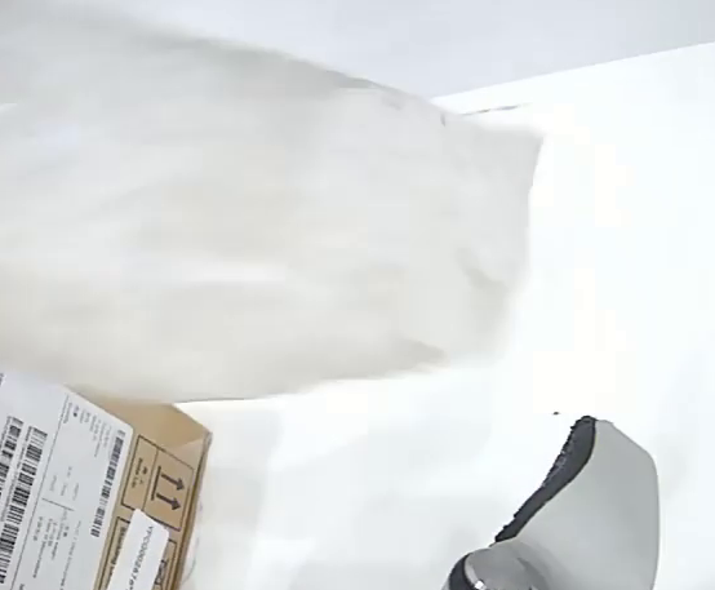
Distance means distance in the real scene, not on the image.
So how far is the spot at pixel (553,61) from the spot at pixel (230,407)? 1.17m.
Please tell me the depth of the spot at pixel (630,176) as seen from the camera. 0.31m.
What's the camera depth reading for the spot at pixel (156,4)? 2.22m.
